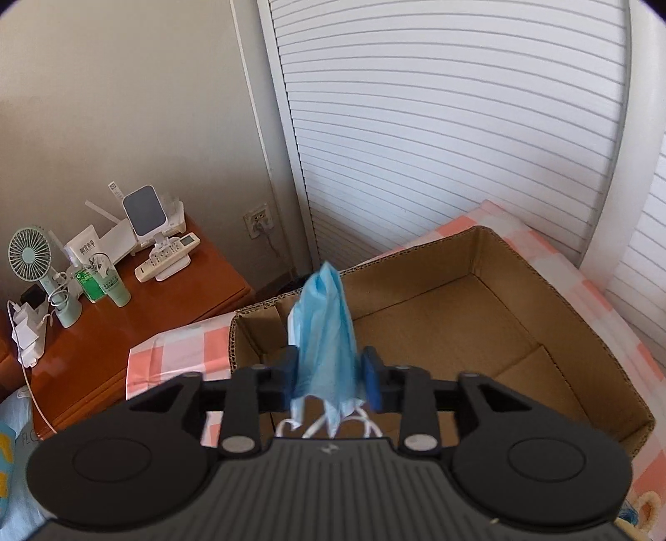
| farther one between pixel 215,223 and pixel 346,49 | pixel 215,223 |
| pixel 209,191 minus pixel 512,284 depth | 501 millimetres |
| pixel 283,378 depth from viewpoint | 97 millimetres |
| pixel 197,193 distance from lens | 735 millimetres |
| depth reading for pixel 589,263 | 294 millimetres |
